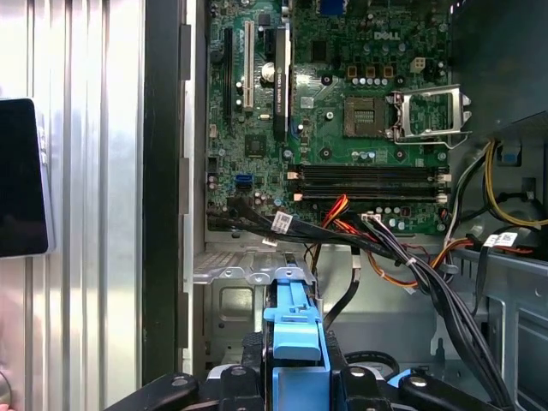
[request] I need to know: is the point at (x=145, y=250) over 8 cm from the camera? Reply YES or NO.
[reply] YES
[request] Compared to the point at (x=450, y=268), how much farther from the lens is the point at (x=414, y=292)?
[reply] 4.8 cm
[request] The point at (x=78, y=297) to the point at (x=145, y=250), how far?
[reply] 23.4 cm
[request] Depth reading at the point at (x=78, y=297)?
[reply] 36.0 cm
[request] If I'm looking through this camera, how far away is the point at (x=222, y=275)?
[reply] 20.2 cm
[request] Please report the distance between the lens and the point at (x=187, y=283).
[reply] 19.2 cm
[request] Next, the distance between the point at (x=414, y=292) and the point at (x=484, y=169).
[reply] 14.6 cm
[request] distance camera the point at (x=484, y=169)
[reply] 34.6 cm
